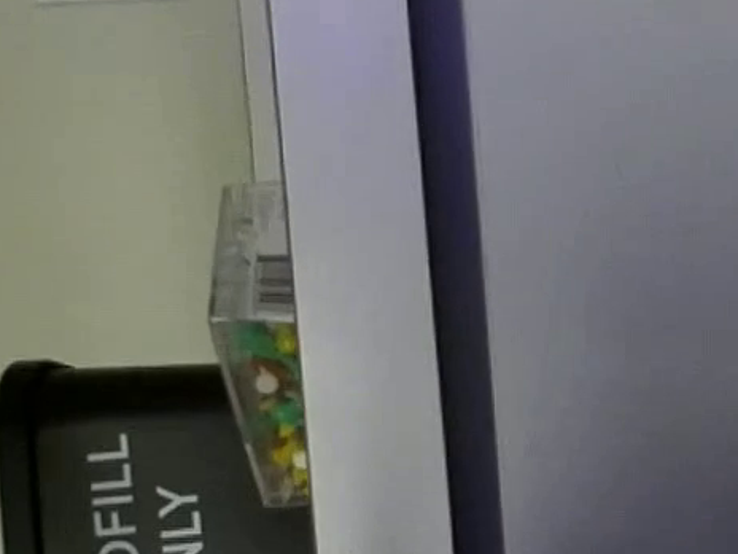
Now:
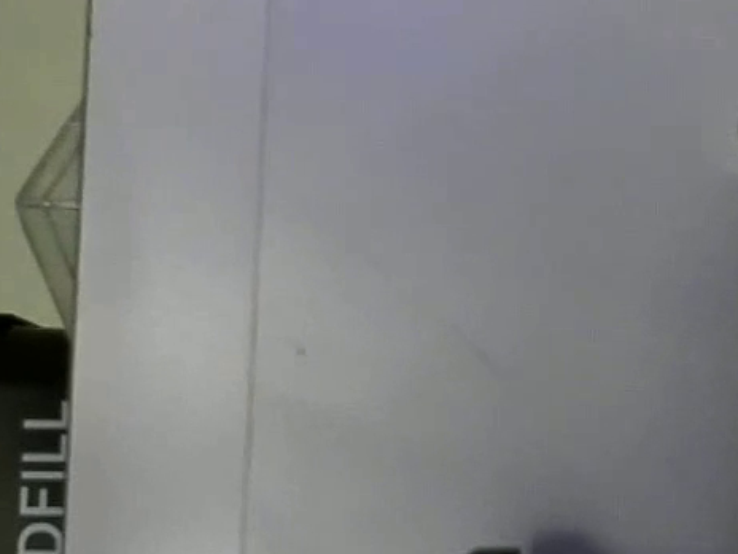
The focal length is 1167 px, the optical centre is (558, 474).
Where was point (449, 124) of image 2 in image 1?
[602, 286]
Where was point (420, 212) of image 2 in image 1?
[590, 346]
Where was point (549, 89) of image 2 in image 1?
[665, 258]
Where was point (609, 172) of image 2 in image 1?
[709, 310]
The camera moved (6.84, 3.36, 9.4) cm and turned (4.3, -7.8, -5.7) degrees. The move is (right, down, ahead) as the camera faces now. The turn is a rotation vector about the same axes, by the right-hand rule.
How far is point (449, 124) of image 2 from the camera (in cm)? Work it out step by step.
Same point in image 1: (602, 286)
Lens distortion: small
With the camera's turn undone = (602, 286) rotated by (-4.3, 7.8, 5.7) degrees = (776, 386)
Disparity in x = 776 - 449 = 327 px
Pixels from centre = 776 - 558 = 218 px
Depth = (focal length × move right - pixels from centre × move ahead) / disparity = (1167 × 6.84 - 218 × 9.4) / 327 = (7982.28 - 2049.2) / 327 = 5933.08 / 327 = 18.1 cm
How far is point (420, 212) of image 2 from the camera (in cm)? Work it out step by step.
Same point in image 1: (590, 346)
Lens distortion: small
With the camera's turn undone = (590, 346) rotated by (-4.3, 7.8, 5.7) degrees = (758, 445)
Disparity in x = 758 - 420 = 338 px
Pixels from centre = 758 - 558 = 200 px
Depth = (focal length × move right - pixels from centre × move ahead) / disparity = (1167 × 6.84 - 200 × 9.4) / 338 = (7982.28 - 1880) / 338 = 6102.28 / 338 = 18.1 cm
